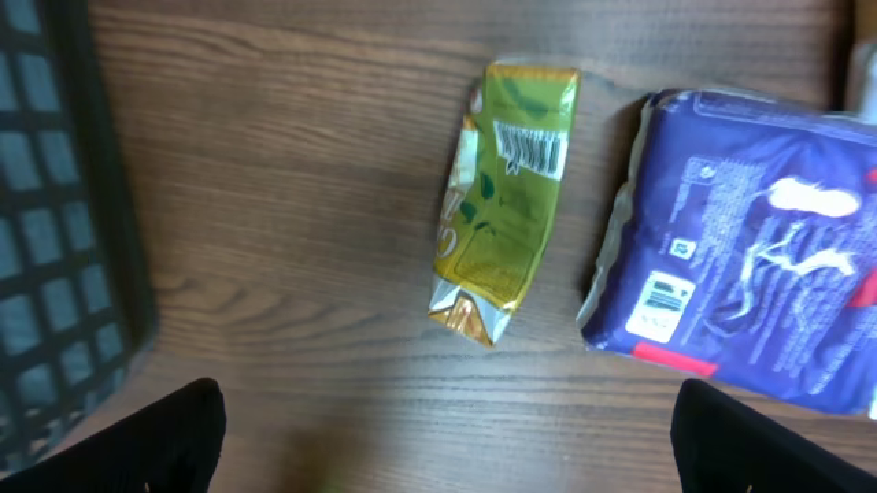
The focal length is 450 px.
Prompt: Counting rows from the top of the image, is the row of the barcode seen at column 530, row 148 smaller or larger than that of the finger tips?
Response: The row number is smaller for the barcode seen at column 530, row 148.

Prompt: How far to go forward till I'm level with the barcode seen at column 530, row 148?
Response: I'd say 4.6 in.

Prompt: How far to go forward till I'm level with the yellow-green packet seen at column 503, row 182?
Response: I'd say 5.2 in.

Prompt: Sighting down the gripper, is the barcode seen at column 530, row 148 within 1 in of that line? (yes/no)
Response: No.

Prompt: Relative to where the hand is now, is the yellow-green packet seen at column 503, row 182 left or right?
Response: I'd say right.

